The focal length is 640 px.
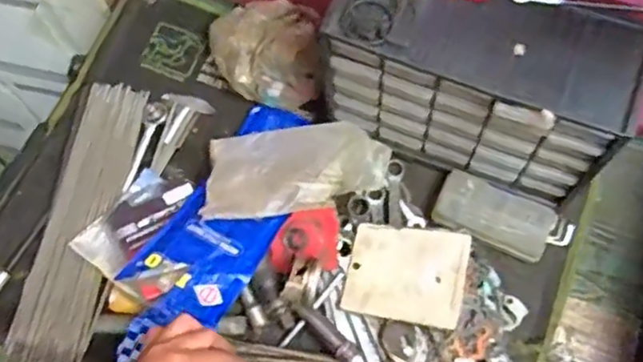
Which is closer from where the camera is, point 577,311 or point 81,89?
point 577,311

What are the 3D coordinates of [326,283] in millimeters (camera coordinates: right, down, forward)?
(6, 113, 705)

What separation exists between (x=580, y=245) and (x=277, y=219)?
0.343 meters

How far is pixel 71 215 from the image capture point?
0.735 m

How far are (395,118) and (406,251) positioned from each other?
0.497 feet

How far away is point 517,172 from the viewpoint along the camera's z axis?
707mm

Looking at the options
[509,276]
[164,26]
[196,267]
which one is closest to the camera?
[196,267]

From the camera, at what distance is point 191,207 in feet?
2.337

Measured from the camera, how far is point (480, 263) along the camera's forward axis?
27.43 inches

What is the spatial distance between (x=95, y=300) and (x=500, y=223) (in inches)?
18.15

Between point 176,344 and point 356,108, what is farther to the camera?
point 356,108

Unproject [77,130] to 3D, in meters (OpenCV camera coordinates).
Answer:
(-0.301, -0.063, 0.786)

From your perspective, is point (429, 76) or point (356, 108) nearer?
point (429, 76)

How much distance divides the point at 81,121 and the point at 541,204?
56.3cm

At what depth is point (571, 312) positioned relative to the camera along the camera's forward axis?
70.7 centimetres

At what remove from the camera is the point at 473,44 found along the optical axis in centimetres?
60.6

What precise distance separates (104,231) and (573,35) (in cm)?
53.5

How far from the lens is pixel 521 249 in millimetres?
716

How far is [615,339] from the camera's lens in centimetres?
70.2

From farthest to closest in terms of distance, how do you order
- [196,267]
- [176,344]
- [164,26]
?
[164,26]
[196,267]
[176,344]

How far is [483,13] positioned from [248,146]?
297 millimetres

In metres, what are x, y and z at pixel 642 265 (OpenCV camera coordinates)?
(0.366, 0.096, 0.725)

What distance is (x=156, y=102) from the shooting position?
805 mm
